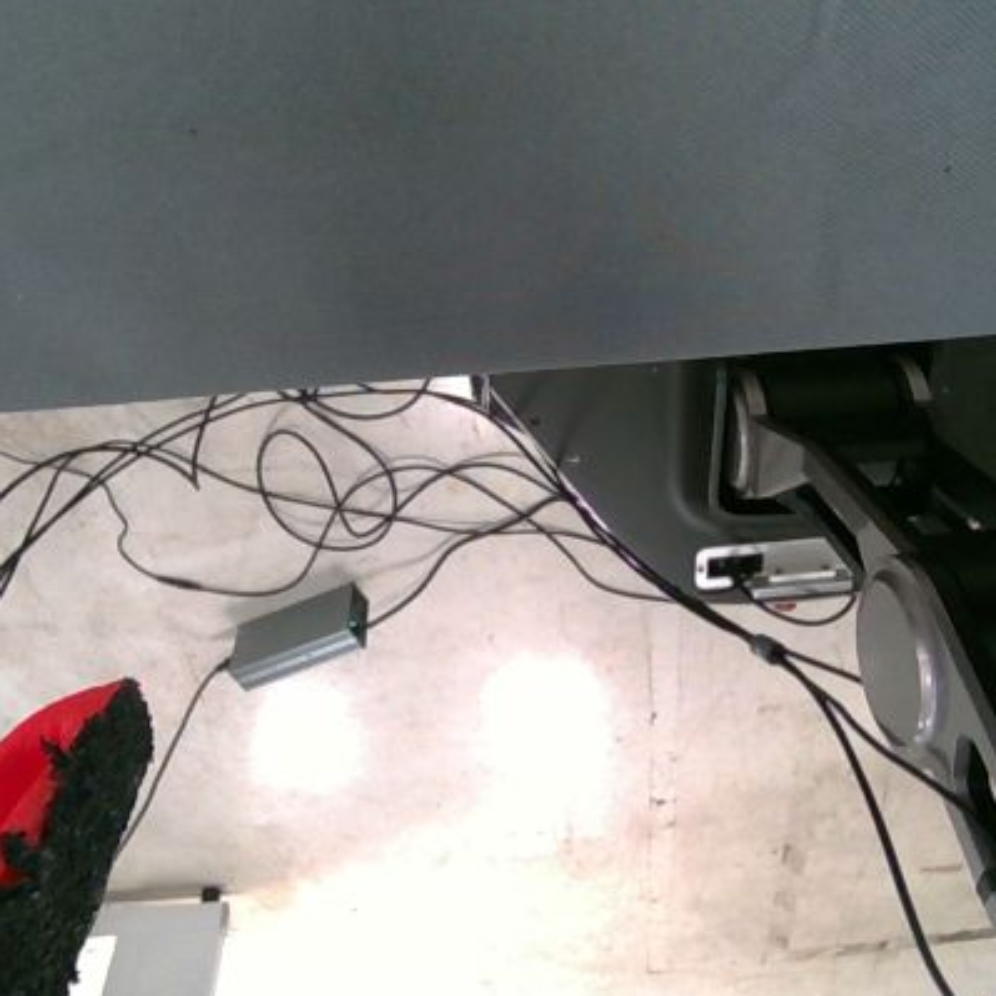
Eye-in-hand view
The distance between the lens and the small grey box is 1.41 m.
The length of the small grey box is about 0.22 m.
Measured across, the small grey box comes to 0.10 m.
